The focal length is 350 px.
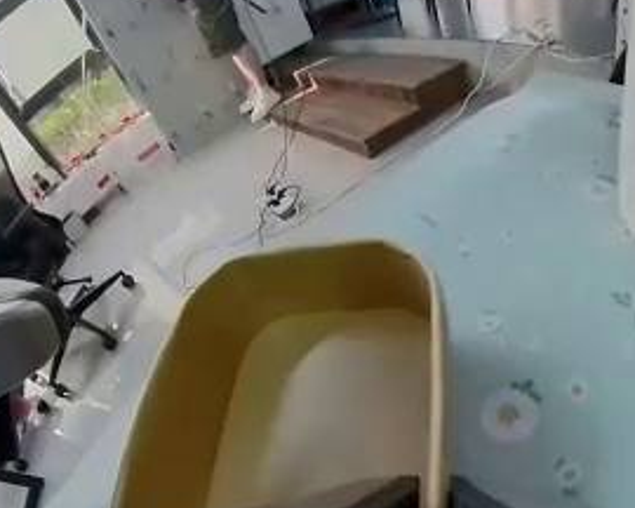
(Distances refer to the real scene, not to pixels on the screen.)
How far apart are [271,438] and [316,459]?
0.083 feet

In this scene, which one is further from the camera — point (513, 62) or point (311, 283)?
point (513, 62)

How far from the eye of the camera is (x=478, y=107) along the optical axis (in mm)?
1509

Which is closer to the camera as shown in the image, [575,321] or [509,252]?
[575,321]

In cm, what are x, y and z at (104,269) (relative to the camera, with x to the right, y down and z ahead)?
(-131.1, 6.4, 217.3)

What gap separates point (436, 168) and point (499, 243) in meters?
0.09

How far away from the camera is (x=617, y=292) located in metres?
0.12

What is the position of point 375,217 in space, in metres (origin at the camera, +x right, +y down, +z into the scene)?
(0.038, -0.025, 0.241)

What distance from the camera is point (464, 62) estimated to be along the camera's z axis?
1.56m

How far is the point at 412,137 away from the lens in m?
1.60

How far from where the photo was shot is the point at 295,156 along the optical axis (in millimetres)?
1953

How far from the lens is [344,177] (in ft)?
5.25

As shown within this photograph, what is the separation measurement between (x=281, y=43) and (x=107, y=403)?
2.64 metres

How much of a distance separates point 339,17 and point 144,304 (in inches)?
114.04

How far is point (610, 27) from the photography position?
45.36 inches

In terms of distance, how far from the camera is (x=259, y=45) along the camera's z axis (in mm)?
2664

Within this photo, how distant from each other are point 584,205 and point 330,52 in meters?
2.85

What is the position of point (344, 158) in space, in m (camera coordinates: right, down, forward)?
(0.117, -0.456, 1.713)

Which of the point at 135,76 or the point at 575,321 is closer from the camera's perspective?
the point at 575,321

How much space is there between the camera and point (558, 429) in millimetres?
105

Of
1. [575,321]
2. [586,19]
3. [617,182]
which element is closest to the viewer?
[575,321]

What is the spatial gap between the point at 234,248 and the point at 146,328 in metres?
0.52

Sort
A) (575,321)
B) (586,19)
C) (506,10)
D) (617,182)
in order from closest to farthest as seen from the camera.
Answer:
(575,321)
(617,182)
(586,19)
(506,10)
